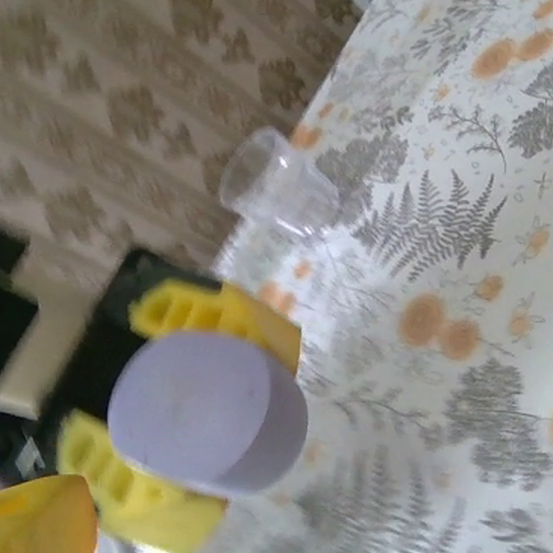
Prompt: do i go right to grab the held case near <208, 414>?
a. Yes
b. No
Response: b

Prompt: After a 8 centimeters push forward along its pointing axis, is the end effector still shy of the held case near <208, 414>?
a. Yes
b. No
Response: b

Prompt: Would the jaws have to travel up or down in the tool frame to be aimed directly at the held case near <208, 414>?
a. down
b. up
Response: a

